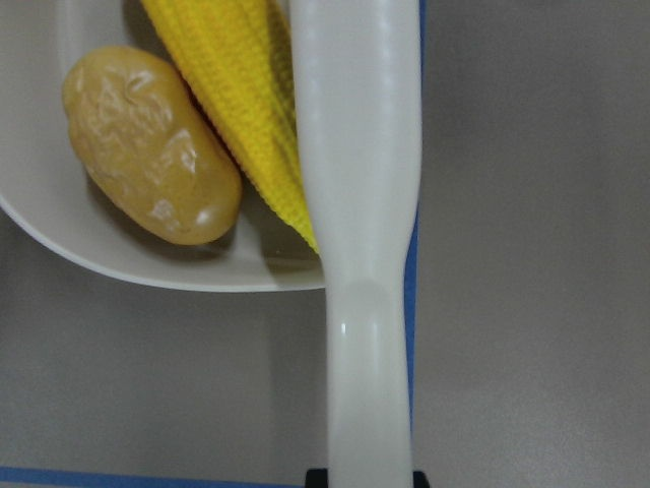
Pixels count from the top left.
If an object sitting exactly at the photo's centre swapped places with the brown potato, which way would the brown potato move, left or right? Right.
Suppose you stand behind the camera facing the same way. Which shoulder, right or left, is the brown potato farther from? Right.
